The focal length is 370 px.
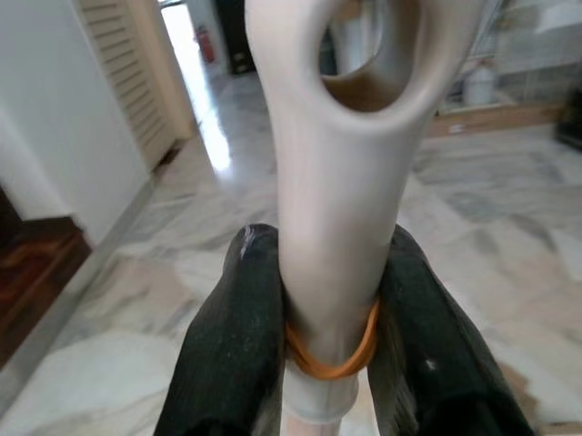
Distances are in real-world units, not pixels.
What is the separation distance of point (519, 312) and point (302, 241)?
107.3 centimetres

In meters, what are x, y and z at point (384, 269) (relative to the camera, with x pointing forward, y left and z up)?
(0.072, -0.017, -0.010)

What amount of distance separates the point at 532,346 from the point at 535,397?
0.117m

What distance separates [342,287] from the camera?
0.066 m

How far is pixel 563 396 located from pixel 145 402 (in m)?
0.951

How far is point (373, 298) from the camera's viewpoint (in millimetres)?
72

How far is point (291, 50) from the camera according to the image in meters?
0.073

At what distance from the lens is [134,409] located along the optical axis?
2.904 ft

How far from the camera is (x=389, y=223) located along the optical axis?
0.209 ft

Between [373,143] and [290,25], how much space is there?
0.090ft

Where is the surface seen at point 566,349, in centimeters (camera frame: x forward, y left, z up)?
(86.5, -63.7, -31.1)

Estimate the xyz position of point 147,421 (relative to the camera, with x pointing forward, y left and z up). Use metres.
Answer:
(0.859, 0.338, -0.476)

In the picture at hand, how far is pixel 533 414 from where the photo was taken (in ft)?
2.616

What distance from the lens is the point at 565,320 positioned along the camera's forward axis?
910 mm

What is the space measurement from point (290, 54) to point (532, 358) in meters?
1.030

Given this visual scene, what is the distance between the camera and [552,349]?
0.868 meters

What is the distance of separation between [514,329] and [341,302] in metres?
1.030

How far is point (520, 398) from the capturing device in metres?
0.814
